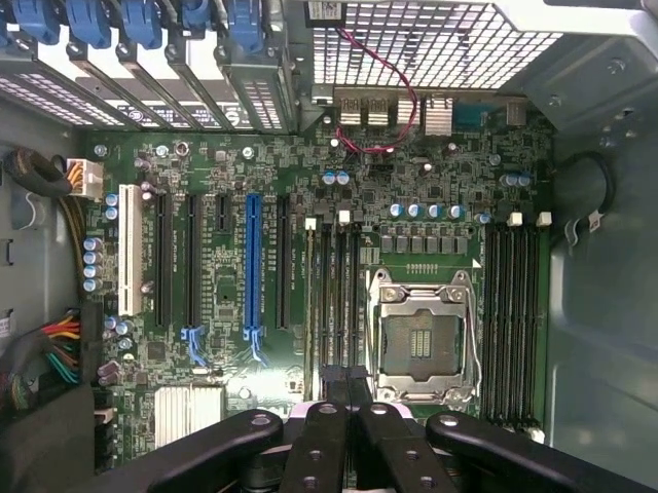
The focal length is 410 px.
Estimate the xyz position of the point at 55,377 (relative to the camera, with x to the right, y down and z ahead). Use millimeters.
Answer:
(-168, 78, 246)

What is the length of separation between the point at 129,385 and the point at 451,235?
24.9cm

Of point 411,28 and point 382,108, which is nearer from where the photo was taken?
point 411,28

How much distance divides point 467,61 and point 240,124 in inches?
5.52

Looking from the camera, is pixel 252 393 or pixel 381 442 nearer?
pixel 381 442

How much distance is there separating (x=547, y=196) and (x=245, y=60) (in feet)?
0.746

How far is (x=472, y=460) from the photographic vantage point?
93mm

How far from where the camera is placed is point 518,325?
11.17 inches

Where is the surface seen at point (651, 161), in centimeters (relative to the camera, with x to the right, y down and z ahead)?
(16.0, -4.5, 19.9)

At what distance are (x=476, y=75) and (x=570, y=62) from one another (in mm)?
49

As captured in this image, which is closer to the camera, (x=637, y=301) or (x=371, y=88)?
(x=637, y=301)

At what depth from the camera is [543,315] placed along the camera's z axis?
0.286m

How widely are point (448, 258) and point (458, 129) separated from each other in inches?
3.55

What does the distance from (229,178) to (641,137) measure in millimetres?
240

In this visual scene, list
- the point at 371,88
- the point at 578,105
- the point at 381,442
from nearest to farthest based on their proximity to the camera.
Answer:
the point at 381,442
the point at 578,105
the point at 371,88

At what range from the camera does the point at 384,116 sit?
0.265 metres

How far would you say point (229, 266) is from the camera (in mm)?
280

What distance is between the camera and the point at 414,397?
28.2cm

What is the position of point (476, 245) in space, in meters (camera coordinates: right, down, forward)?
(0.104, -0.004, 0.285)

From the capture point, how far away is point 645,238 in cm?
20.4

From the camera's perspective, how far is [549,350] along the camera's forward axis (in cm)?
28.6

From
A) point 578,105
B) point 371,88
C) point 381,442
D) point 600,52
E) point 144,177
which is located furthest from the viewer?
point 144,177

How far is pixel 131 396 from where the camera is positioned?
0.281 meters
